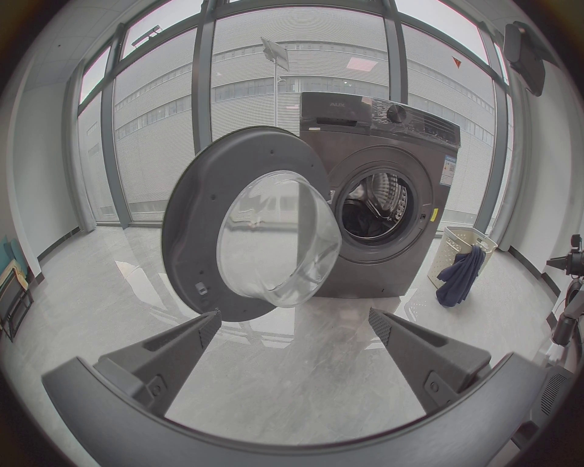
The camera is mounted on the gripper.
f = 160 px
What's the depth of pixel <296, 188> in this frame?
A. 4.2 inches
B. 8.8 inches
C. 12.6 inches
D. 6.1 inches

C.

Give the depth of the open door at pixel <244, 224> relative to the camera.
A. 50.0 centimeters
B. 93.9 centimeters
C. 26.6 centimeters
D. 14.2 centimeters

C.

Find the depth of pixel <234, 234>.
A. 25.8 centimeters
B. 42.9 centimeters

A.

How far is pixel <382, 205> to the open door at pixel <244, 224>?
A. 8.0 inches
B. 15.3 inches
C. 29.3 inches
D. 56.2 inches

C.

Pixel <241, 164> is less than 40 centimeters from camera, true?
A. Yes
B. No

A.

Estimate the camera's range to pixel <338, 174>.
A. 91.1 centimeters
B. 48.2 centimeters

B.

